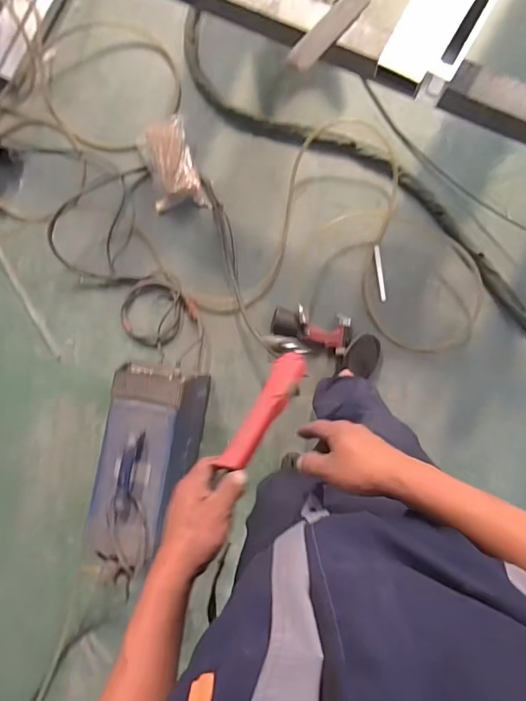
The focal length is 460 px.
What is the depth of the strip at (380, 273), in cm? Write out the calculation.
Endpoints: (375, 245), (383, 302)
Real size ~ 18.3 cm
Size in the image = sqrt((383 - 375)**2 + (302 - 245)**2) = 58 px
Distance = focal length * real size / size in the image = 460 * 18.3 / 58 = 145.1 cm
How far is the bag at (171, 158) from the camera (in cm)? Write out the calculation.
Endpoints: (172, 115), (202, 207)
Real size ~ 31.2 cm
Size in the image = sqrt((202 - 172)**2 + (207 - 115)**2) = 97 px
Distance = focal length * real size / size in the image = 460 * 31.2 / 97 = 148.0 cm
